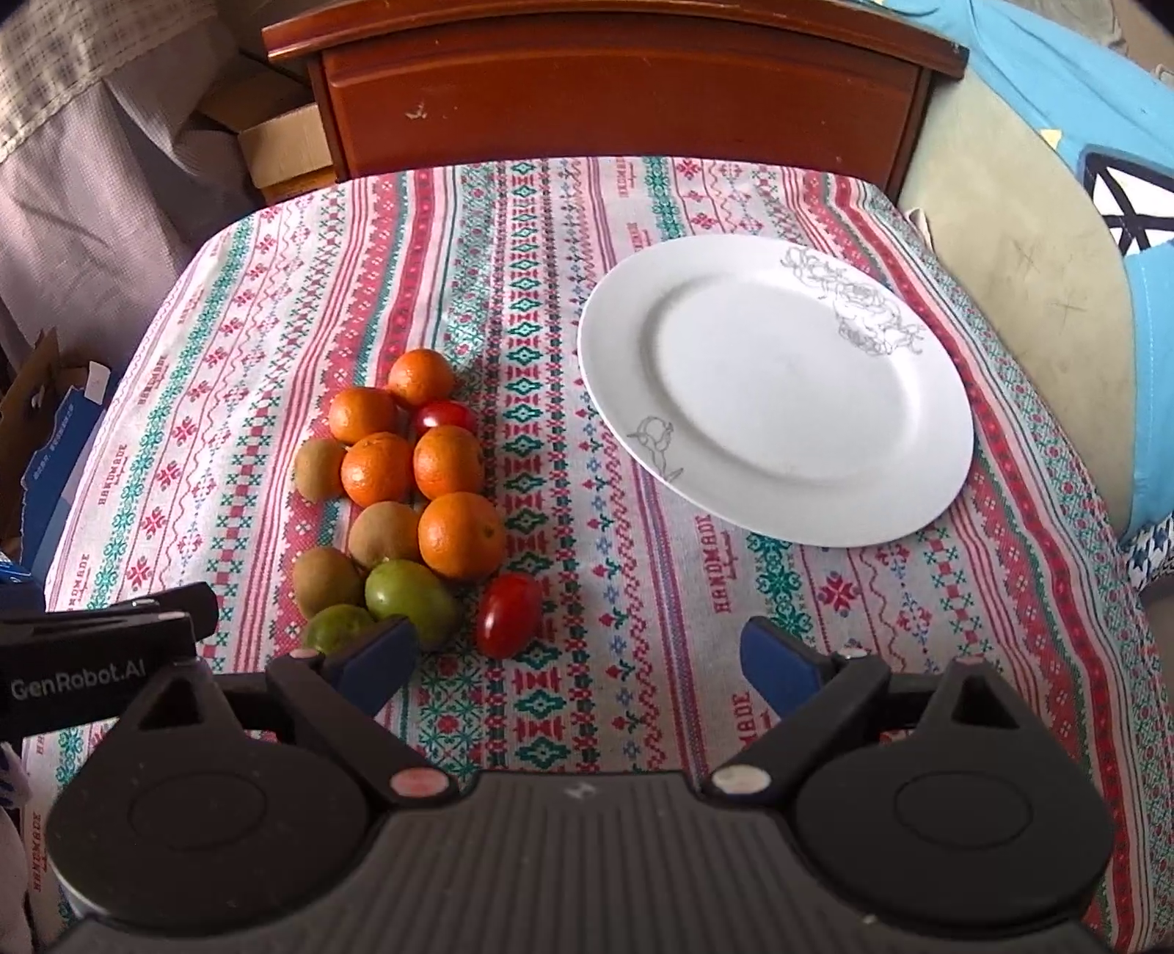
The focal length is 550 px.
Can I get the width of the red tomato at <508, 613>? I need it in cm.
2.2 cm
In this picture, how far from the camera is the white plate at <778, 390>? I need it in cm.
24.4 cm
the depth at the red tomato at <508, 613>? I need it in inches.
7.0 in
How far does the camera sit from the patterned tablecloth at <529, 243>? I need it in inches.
11.9 in
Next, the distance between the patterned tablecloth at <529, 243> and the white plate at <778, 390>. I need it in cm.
17.1 cm
